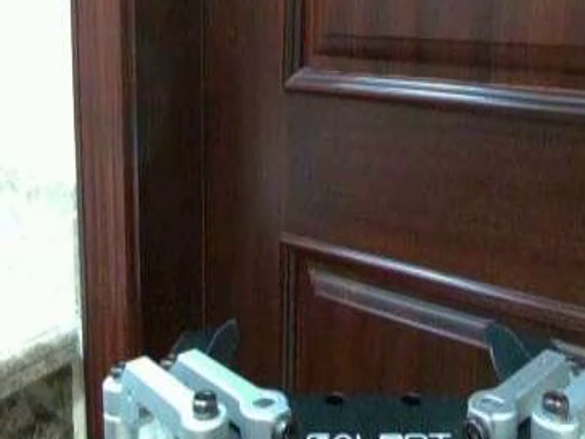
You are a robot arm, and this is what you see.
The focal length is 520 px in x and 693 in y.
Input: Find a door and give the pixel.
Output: column 539, row 90
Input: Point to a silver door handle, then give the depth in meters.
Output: No silver door handle in view, so I can't say.
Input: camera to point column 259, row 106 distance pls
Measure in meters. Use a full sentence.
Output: The range from the camera to point column 259, row 106 is 0.57 meters.
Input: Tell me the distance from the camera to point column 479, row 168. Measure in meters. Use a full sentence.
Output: The camera sees point column 479, row 168 at a depth of 0.46 meters.
